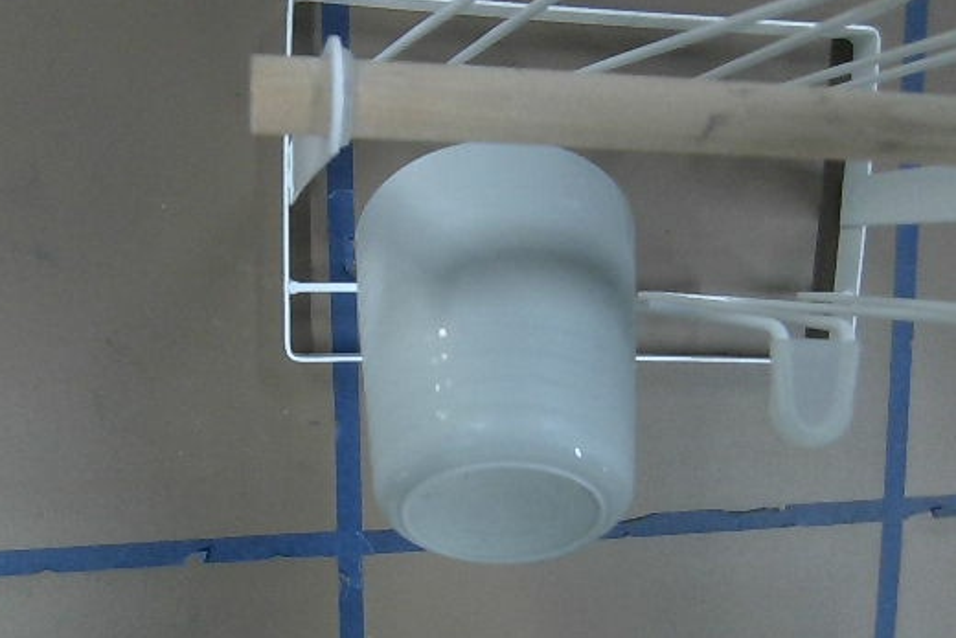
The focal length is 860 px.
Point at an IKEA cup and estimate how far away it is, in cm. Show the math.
Pixel: (495, 245)
Opposite edges: (363, 353), (633, 353)
Size in the image = 633 - 363 = 270 px
True size ≈ 6.3 cm
Depth = focal length × true size / size in the image = 860 × 6.3 / 270 = 20.1 cm
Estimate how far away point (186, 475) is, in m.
0.327
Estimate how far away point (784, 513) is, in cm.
36.4
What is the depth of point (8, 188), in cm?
30.3
